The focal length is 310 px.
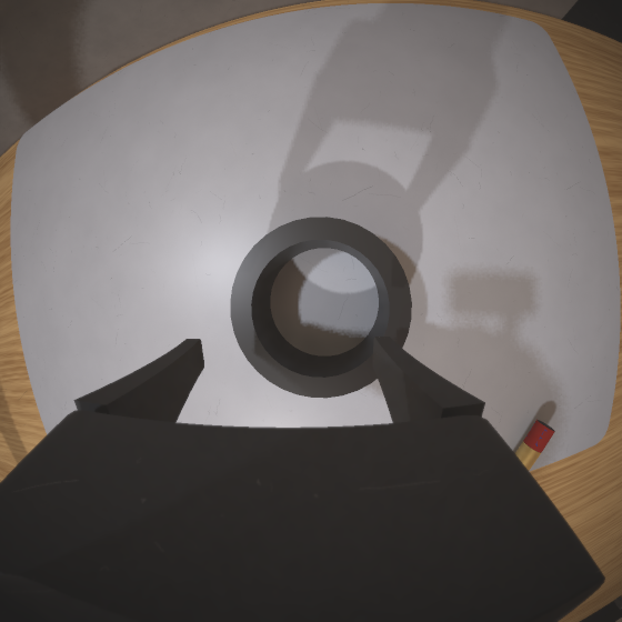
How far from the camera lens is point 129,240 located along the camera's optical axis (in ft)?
0.736

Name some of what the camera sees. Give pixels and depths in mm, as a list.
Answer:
- battery (534, 443): 193 mm

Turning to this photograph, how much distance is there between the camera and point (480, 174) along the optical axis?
0.193 metres

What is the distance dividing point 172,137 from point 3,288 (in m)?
0.294

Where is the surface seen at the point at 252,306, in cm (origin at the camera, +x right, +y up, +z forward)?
(-3.3, 0.3, 17.3)

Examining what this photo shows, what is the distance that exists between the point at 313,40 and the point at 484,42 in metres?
0.157

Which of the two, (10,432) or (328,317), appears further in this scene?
(10,432)

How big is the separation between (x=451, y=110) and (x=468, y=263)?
123mm

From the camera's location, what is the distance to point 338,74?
0.637 feet

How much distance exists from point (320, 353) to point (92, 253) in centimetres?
22.0

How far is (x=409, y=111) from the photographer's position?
0.633 feet

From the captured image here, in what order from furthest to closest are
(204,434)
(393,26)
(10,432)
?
1. (10,432)
2. (393,26)
3. (204,434)

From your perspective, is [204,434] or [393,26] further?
[393,26]

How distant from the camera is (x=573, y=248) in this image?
190 millimetres

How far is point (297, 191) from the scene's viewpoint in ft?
0.683

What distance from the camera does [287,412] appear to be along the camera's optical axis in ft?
0.743

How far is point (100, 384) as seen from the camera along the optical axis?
0.243 m

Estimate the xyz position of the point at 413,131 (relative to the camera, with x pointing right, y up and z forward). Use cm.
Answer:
(7.6, 13.3, 19.5)
